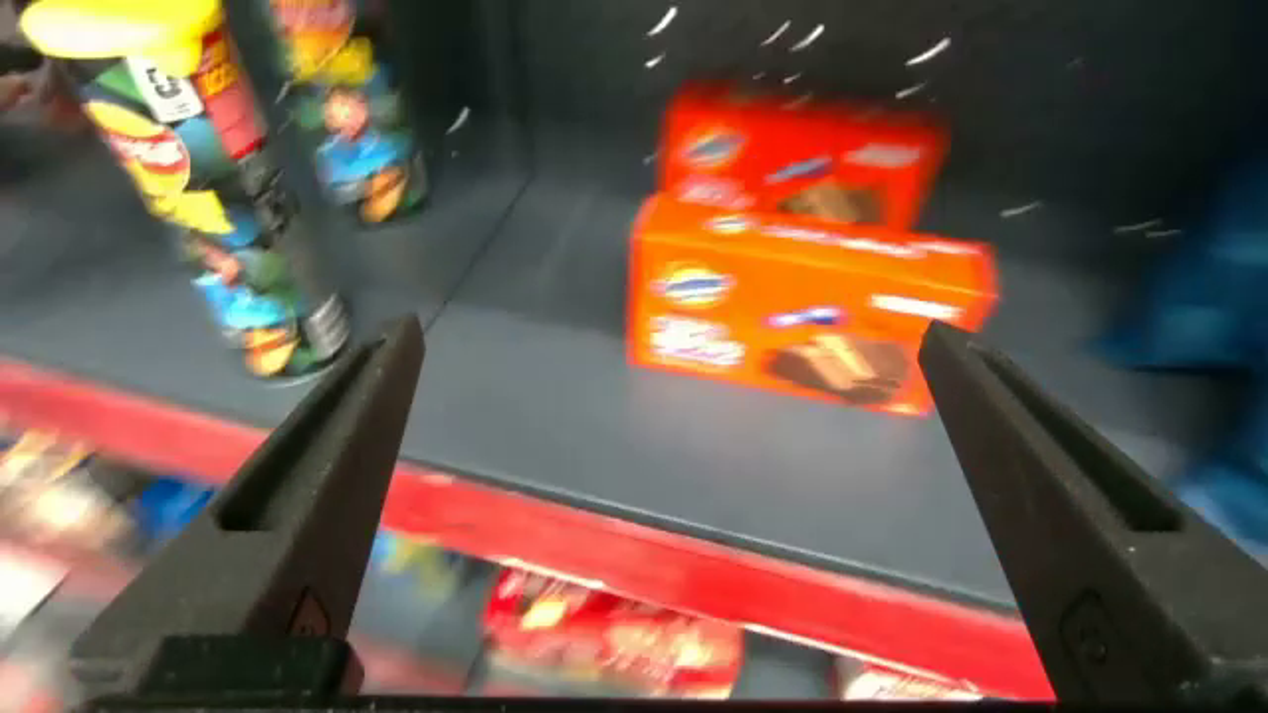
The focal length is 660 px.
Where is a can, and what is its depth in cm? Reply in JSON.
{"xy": [345, 92], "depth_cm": 42.2}
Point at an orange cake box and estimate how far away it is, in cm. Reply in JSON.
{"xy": [785, 304], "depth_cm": 32.8}
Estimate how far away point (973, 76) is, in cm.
39.8
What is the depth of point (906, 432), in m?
0.364
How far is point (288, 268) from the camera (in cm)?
34.0
